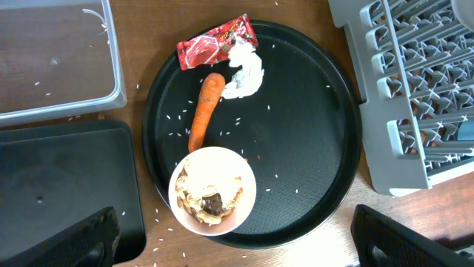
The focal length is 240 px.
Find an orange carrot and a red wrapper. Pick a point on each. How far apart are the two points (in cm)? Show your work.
Orange carrot: at (205, 111), depth ≈ 36.1 cm
Red wrapper: at (216, 43), depth ≈ 37.8 cm
Difference across the image ≈ 11.0 cm
Depth difference = 37.8 - 36.1 = 1.7 cm
Distance = √(difference across the image² + depth difference²) = √(11.0² + 1.7²) = 11.1 cm
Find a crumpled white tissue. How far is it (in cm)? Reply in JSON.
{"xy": [246, 74], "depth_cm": 38.7}
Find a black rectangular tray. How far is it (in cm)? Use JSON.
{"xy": [67, 185], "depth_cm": 33.4}
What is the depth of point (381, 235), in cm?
7.7
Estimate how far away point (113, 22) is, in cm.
36.6
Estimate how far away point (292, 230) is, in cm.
40.2
